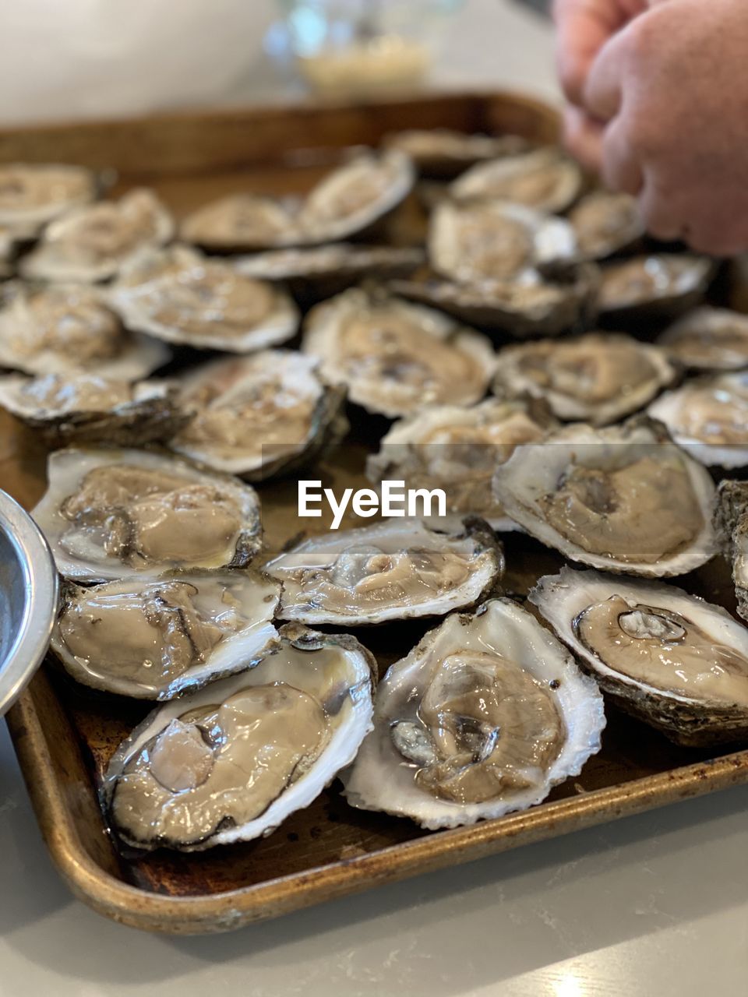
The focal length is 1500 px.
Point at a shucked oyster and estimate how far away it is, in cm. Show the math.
Location: (243, 747)
Edge pixels: (114, 829), (375, 663)
Span in pixels = √((375 − 114)² + (829 − 663)²) = 309 px
Real span ≈ 8.5 cm
Depth = focal length × real span / span in pixels = 1500 × 8.5 / 309 = 41.3 cm
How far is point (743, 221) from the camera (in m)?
0.538
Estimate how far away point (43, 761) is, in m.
0.401
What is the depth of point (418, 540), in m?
0.476
